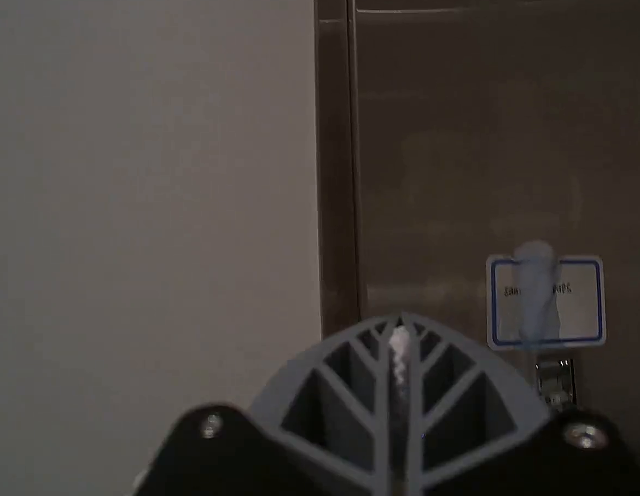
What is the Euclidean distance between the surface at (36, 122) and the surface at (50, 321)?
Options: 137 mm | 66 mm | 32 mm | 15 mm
137 mm
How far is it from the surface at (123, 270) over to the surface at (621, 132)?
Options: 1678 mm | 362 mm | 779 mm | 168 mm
362 mm
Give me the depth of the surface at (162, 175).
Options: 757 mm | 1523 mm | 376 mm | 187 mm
376 mm
